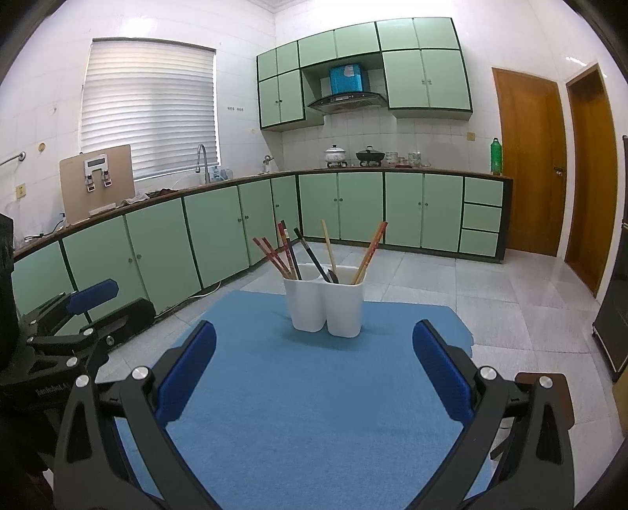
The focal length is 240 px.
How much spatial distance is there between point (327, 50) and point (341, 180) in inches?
57.72

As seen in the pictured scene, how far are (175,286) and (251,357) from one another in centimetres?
129.2

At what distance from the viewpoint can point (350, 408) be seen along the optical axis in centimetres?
29.8

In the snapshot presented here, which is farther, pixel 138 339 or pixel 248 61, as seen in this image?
pixel 248 61

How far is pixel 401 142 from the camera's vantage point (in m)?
2.26

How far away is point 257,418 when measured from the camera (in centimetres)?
28.7

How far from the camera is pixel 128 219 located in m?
1.07

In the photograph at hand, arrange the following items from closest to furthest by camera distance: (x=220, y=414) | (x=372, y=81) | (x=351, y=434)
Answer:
(x=351, y=434) → (x=220, y=414) → (x=372, y=81)

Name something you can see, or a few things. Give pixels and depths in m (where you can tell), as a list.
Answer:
- small brown table (563,400)
- blue mat (314,392): 0.332 m
- black spoon (332,276): 0.451 m
- white two-compartment utensil holder (328,308): 0.439 m

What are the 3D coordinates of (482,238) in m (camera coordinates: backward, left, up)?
(-1.737, -1.467, 0.161)

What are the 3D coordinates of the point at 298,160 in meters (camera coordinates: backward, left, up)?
(-2.957, 0.204, 1.259)

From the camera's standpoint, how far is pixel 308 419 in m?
0.29

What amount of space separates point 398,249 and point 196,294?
1.80 meters

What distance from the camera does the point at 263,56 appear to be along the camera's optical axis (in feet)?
7.02

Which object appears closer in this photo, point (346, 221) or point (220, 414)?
point (220, 414)

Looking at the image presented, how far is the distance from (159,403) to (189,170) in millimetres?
2296

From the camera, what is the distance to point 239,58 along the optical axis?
199.9 centimetres

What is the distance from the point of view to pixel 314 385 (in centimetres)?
34.8
